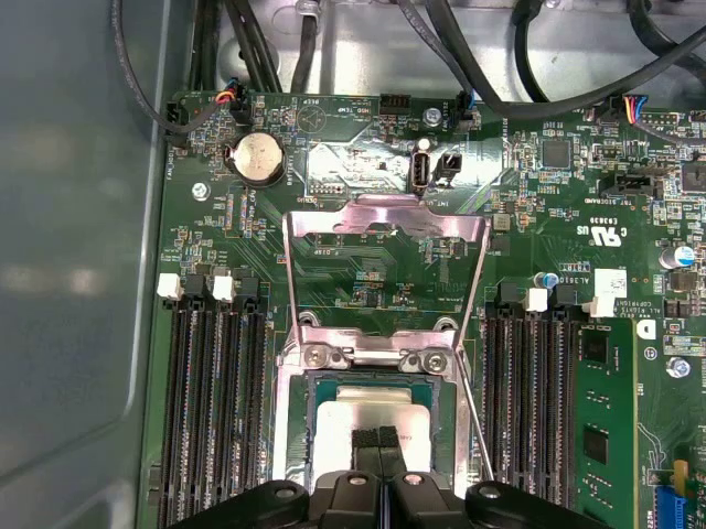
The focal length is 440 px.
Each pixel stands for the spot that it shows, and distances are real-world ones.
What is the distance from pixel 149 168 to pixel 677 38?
243 millimetres

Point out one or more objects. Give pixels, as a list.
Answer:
- cpu cover [385,215]

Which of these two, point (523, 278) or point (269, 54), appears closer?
point (523, 278)

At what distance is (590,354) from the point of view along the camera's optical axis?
6.27 inches

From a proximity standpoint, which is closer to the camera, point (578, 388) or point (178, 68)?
point (578, 388)

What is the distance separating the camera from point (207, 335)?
173mm

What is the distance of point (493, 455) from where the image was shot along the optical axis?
168 mm

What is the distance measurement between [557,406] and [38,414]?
6.81 inches

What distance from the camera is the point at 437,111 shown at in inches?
7.19

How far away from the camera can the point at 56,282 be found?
12.4 cm

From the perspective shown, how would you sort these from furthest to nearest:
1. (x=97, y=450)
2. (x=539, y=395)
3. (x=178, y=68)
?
(x=178, y=68) > (x=539, y=395) > (x=97, y=450)

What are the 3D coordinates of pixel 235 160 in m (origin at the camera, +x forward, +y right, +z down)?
(0.177, -0.047, -0.044)

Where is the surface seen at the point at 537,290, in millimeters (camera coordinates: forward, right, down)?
(156, 67, 8)

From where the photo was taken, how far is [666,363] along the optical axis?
17.3cm

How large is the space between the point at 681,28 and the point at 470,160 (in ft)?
0.409

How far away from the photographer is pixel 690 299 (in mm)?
175

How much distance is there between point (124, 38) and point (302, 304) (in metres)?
0.116

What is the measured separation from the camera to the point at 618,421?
0.477 ft
